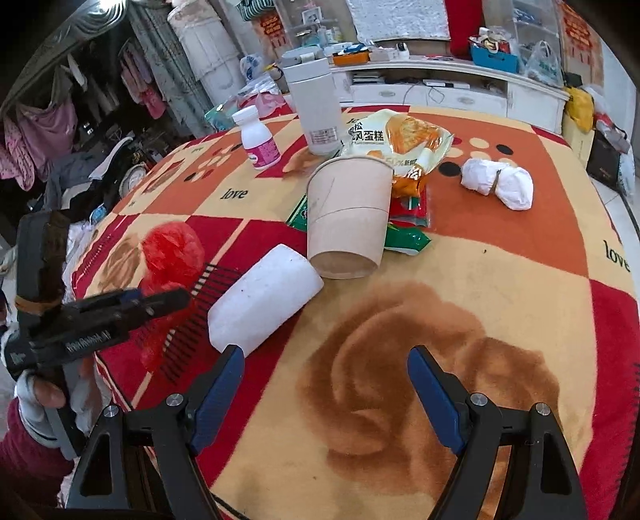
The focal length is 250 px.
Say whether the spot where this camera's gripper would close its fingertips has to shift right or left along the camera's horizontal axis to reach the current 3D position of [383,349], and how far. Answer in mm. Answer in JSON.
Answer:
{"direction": "right", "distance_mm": 41}

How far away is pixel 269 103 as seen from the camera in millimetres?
1340

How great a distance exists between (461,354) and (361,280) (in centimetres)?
9.6

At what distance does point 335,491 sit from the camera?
0.115 metres

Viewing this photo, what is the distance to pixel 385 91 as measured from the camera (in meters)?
1.251

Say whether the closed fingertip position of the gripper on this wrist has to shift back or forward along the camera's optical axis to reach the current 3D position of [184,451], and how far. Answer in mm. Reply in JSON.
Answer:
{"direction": "back", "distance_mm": 79}

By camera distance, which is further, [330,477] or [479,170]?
[479,170]

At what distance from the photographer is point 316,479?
12.3cm

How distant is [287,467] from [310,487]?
0.022 meters

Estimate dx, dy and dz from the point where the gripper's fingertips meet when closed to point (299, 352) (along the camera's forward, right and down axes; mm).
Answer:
(48, -17, 13)

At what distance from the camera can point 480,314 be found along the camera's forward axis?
15.2cm

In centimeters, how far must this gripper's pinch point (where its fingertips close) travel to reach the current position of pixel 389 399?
5.7

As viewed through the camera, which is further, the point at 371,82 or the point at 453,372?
the point at 371,82

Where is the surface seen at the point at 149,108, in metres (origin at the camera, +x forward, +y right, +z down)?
(1.686, -1.896, -1.937)

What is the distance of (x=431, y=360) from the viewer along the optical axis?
96 millimetres

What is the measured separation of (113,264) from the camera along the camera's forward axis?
14.64 inches

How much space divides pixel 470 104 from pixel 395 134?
153.7 centimetres

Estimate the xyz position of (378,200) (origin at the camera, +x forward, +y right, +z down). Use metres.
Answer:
(0.167, 0.040, -0.061)

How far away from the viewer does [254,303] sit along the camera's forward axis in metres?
0.166

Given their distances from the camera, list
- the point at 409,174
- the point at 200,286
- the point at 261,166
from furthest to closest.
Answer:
the point at 261,166, the point at 200,286, the point at 409,174

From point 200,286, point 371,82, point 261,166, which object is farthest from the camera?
point 371,82

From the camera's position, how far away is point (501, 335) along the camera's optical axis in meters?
0.138

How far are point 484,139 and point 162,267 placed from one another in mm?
446

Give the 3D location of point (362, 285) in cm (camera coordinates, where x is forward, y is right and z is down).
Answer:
(19.4, 3.2, 0.1)

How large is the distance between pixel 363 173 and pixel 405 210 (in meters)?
0.052

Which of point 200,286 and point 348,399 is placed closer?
point 348,399

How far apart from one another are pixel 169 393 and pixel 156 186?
24.23 inches
